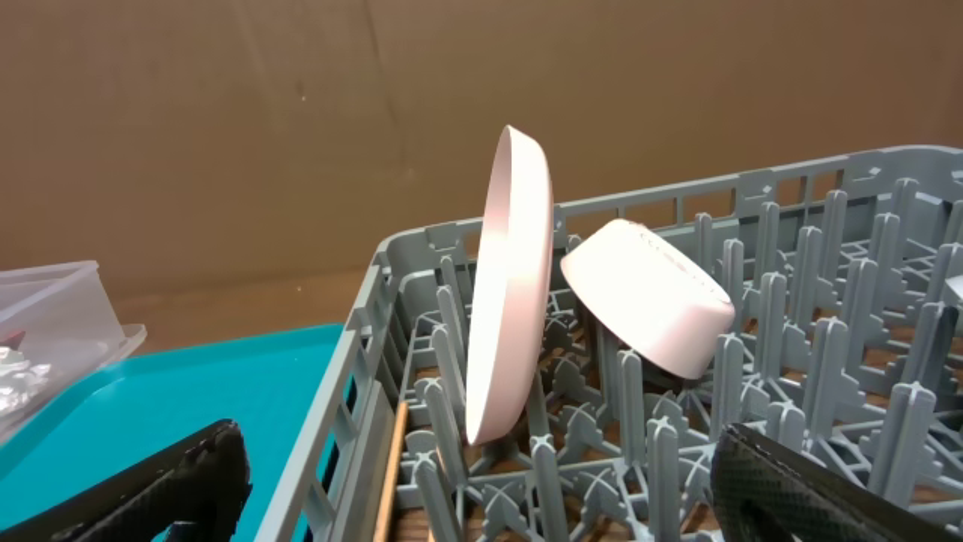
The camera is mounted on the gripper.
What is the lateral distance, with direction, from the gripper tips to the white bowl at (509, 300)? 1.3 cm right or so.
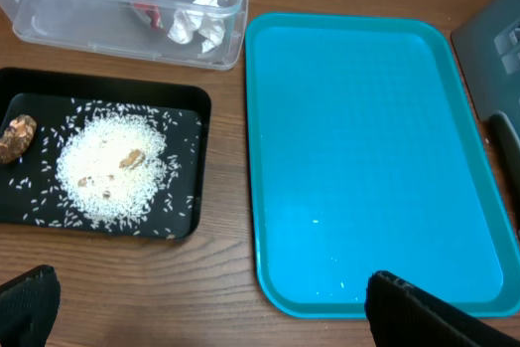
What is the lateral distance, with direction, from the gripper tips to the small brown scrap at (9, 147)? 22.9 cm left or so.
